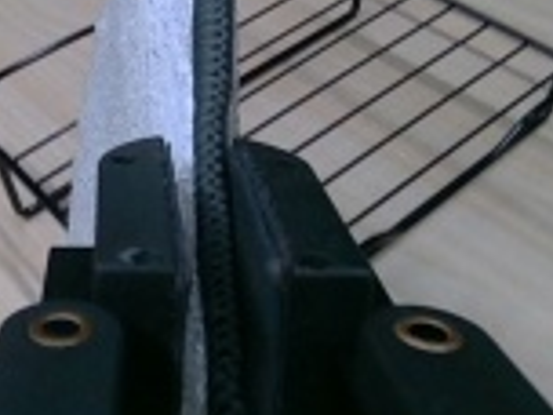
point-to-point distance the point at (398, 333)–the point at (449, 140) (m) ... 0.279
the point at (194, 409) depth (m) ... 0.087
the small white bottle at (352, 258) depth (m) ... Small white bottle not visible
